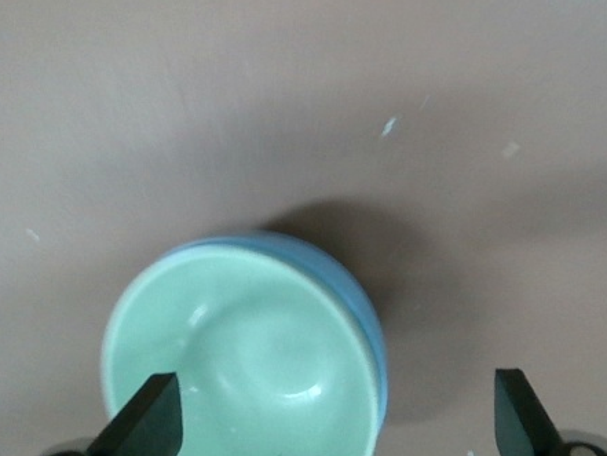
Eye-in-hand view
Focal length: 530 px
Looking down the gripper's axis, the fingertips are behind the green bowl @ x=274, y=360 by 11.7 centimetres.
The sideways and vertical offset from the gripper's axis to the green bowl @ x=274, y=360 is 4.1 centimetres left and 4.7 centimetres down.
